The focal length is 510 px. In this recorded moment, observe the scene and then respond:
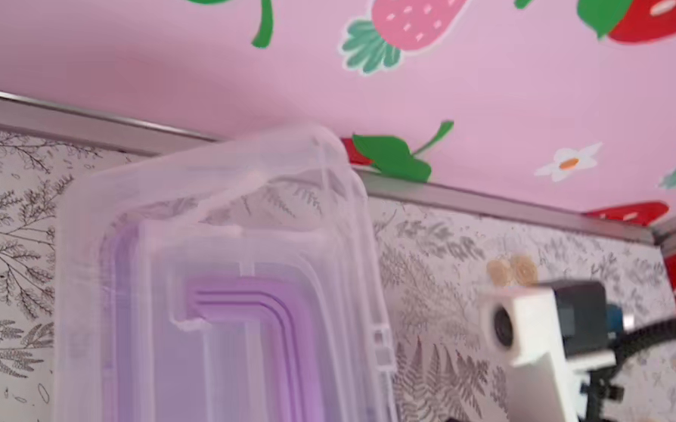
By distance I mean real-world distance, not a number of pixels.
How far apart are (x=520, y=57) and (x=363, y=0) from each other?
0.480ft

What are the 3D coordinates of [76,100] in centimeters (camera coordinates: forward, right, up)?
(40.4, -20.9, 8.1)

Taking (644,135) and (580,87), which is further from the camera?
(644,135)

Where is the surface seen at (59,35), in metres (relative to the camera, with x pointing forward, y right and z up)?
(0.357, -0.194, 0.111)

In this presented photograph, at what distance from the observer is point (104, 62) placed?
1.254 feet

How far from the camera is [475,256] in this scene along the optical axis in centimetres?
54.8

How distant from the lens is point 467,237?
0.55 meters

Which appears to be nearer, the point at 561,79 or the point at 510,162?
the point at 561,79

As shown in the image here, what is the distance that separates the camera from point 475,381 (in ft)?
1.56

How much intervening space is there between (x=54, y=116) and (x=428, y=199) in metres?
0.36

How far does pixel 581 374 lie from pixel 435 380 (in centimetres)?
23.1

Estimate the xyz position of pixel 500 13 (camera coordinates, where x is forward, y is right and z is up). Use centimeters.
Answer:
(41.6, 11.0, 12.4)

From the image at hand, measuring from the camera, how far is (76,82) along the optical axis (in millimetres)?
390

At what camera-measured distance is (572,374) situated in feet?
0.77

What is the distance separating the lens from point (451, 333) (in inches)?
19.20

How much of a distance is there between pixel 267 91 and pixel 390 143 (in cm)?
13.9

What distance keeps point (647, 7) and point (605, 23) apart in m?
0.03

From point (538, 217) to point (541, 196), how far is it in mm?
25

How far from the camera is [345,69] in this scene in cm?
43.3

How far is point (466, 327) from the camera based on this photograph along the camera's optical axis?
1.644 feet
